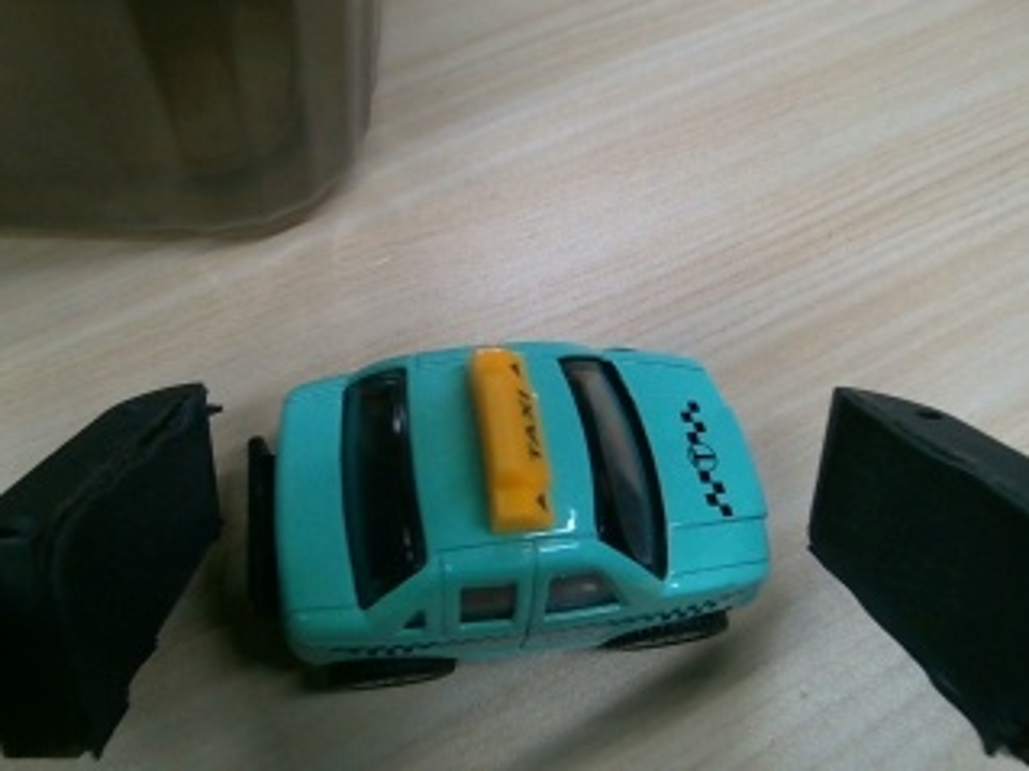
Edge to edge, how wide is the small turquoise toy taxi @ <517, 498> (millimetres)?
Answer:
about 37 millimetres
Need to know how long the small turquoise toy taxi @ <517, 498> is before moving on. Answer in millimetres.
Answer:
about 64 millimetres
